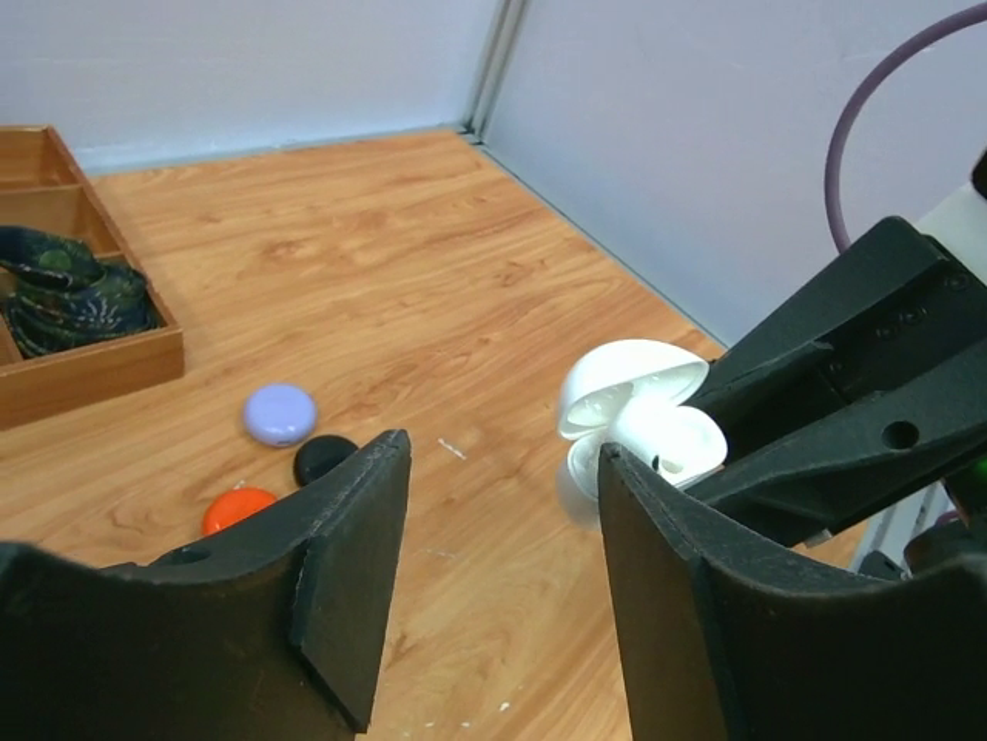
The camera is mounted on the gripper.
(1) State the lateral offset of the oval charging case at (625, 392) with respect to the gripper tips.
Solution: It comes to 3.1 centimeters to the right.
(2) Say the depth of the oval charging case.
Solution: Somewhere near 15.3 centimeters.
